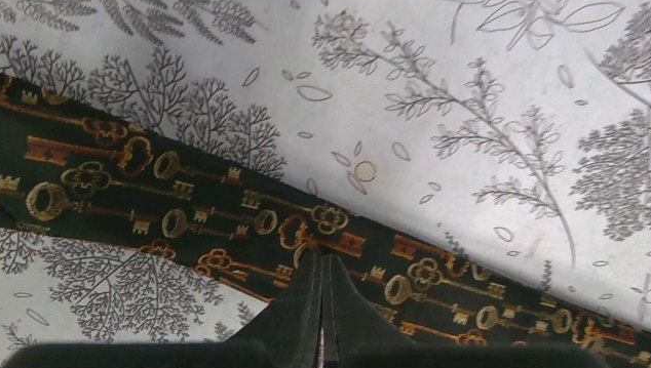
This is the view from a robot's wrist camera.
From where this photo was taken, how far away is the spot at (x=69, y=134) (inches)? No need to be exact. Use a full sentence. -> In this image, the depth of the spot at (x=69, y=134) is roughly 6 in.
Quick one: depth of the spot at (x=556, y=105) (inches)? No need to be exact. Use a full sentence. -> Relative to the camera, the spot at (x=556, y=105) sits at a depth of 6 in.
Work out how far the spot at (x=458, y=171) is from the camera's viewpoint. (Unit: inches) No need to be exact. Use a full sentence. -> The spot at (x=458, y=171) is at a depth of 6 in.
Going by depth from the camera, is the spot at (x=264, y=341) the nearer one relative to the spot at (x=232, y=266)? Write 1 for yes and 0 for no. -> 1
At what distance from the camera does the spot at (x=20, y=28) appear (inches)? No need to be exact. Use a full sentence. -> The picture puts the spot at (x=20, y=28) at a depth of 5 in.
